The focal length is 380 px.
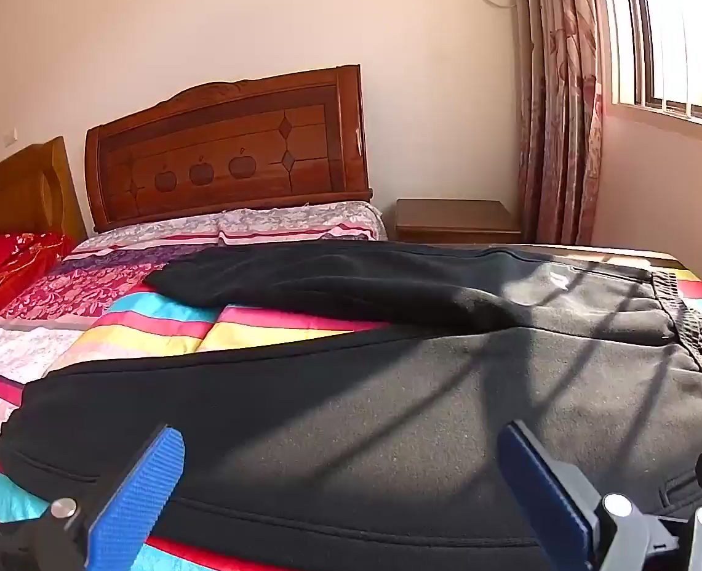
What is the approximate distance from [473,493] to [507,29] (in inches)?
68.88

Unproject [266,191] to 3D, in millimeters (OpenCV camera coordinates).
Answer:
(-366, -418, 1617)

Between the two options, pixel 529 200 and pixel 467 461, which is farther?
pixel 529 200

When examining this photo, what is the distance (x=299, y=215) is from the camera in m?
1.516

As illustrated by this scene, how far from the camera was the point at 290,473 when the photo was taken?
257mm

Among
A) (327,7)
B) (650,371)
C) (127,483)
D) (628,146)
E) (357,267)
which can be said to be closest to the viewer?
(127,483)

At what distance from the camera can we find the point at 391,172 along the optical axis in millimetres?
1638

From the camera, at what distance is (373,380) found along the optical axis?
0.340m

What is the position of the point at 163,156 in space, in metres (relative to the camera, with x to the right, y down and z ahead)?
(-0.884, -0.636, 1.602)

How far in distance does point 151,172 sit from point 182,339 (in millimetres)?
1523

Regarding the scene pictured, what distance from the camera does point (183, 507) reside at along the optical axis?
22.7cm

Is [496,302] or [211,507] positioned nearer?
[211,507]

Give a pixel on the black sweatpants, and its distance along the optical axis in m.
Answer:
(374, 408), 0.310 m

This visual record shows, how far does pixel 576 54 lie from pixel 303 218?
116.9cm

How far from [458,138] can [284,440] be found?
1.564 metres

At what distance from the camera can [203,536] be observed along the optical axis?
0.209 m

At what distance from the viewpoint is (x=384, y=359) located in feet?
1.193

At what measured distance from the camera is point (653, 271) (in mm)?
444
